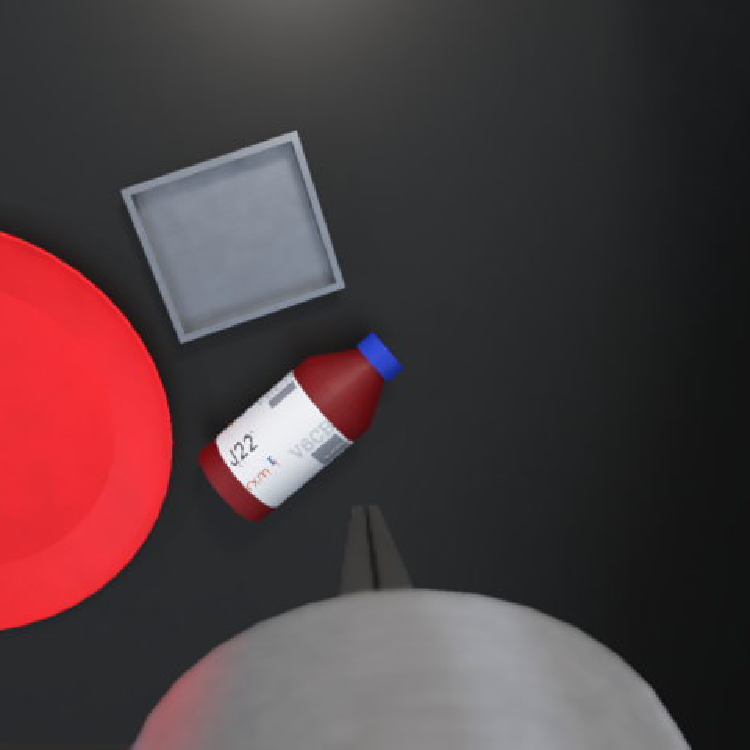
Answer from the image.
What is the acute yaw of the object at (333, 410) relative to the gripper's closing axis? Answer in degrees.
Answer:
About 42 deg.
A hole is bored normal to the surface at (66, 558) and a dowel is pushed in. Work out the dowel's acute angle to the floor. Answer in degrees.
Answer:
About 68 deg.
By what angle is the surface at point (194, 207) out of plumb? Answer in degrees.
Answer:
About 90 deg.
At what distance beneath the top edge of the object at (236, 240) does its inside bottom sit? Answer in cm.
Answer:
About 1.7 cm.
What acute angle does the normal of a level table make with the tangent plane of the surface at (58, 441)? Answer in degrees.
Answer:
About 90 deg.
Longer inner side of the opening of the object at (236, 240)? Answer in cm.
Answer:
About 9.8 cm.
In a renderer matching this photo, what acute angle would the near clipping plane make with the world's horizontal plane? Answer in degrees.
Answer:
About 20 deg.
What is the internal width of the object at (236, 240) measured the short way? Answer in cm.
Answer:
About 8.7 cm.
